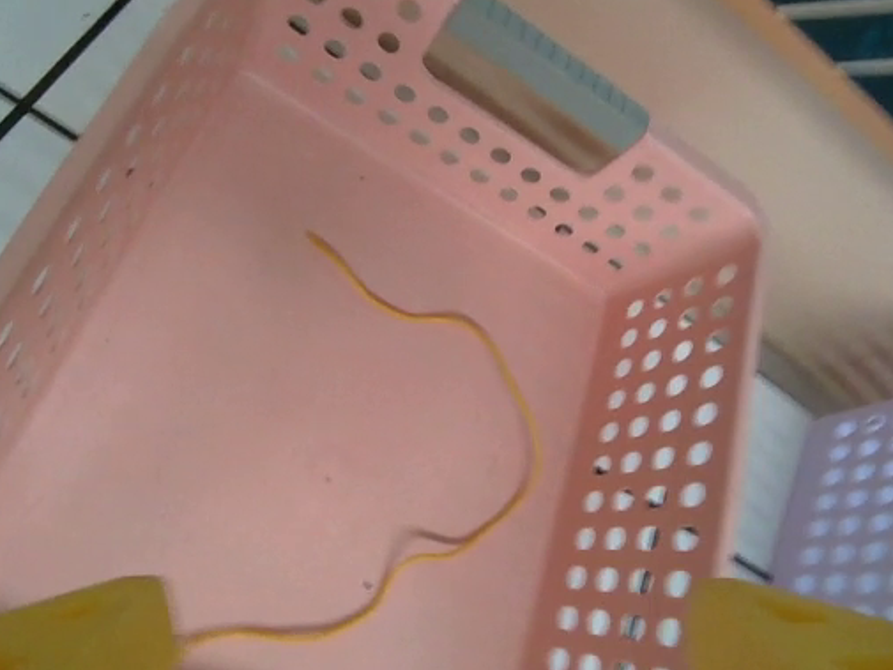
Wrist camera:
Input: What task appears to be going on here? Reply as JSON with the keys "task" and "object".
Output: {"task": "handling a cord in a basket", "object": "yellow cord"}
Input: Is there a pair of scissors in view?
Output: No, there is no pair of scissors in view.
Input: From the tips of the fingers, how far is it to the pink basket at (644,441) in meters?
Output: 0.187 metres
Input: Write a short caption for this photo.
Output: A yellow cord lies curved across the bottom of a pink plastic basket with holes in its sides.
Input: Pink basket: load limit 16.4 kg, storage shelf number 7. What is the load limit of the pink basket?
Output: 16.4 kg
